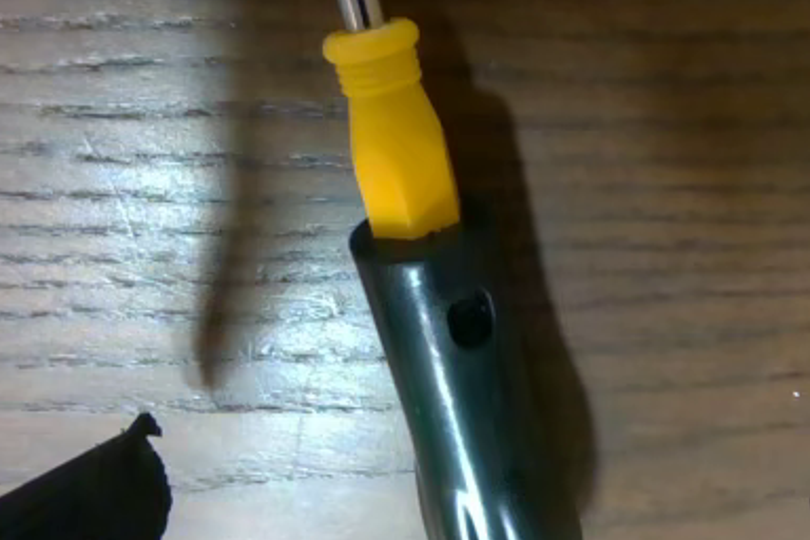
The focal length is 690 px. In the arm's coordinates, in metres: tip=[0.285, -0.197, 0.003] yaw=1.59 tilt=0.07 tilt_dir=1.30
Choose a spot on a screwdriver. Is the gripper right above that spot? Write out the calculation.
Screwdriver: at (498, 507)
Spot straight below the gripper: (483, 488)
Offset right in the image: about 0.002 m
Offset up in the image: about -0.002 m
Image right, in the arm's axes = (cos(yaw), sin(yaw)) = (cos(1.59), sin(1.59)) = (-0.019, 1.000)
Image up, in the arm's axes = (-sin(yaw), cos(yaw)) = (-1.000, -0.019)
Move = offset right * image right + offset up * image up = 0.002 * (-0.019, 1.000) + (-0.002) * (-1.000, -0.019) = (0.002, 0.002) m
Goal = tip + move = (0.285, -0.197) + (0.002, 0.002) = (0.287, -0.195) m
Length of the move = sqrt(0.002^2 + 0.002^2) = 0.003 m
Lined up (within 0.02 m)? 0.003 < 0.02, so yes
